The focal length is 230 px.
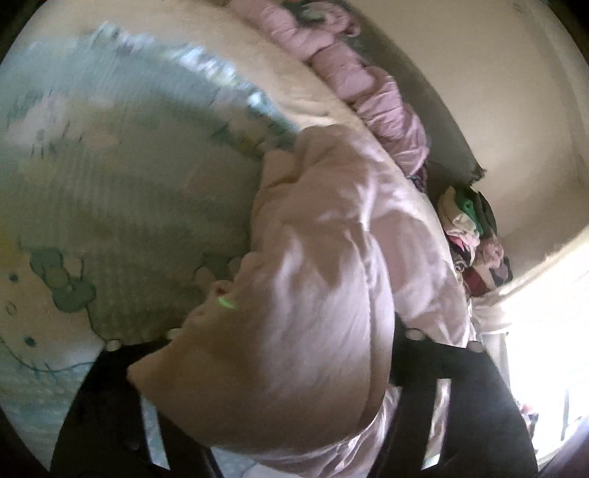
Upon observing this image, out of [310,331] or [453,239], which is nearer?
[310,331]

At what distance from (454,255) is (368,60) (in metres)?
1.42

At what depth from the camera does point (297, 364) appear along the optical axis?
0.06 metres

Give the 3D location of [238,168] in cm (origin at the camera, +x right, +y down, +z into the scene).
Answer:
(-5.0, -6.0, 19.4)

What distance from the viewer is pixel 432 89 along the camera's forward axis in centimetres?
127.1

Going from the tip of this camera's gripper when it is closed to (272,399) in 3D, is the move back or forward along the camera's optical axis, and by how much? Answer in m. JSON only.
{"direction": "back", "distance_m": 0.076}

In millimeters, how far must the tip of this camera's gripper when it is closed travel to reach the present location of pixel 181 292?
66

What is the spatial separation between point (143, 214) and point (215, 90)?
176mm

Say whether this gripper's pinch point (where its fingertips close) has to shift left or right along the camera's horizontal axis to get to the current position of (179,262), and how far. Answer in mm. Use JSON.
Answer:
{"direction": "left", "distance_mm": 68}

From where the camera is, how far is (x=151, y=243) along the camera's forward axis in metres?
0.12

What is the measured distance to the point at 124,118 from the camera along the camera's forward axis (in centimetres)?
13.0

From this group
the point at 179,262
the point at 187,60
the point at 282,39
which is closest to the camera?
the point at 179,262

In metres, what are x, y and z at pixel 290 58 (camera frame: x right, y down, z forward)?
(-0.017, -0.771, 0.771)

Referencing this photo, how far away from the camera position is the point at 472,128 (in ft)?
4.42

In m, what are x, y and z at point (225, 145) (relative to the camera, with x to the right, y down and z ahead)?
(-0.066, -0.085, 0.197)

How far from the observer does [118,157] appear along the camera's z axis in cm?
11.8

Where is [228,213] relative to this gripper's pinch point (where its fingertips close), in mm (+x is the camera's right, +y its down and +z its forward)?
(-49, -51, 35)

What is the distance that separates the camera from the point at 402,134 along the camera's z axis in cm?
94.7

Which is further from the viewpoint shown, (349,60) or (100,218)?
(349,60)

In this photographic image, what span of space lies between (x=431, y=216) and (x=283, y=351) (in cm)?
134.0

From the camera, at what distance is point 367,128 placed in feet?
3.25

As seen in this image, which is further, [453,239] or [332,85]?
[453,239]

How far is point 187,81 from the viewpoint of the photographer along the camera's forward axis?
0.19 m

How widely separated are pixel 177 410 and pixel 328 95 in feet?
3.21

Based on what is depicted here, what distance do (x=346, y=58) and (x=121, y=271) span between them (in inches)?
47.35

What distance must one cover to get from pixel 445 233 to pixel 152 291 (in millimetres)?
1714

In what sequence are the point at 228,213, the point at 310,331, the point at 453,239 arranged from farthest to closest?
the point at 453,239, the point at 228,213, the point at 310,331
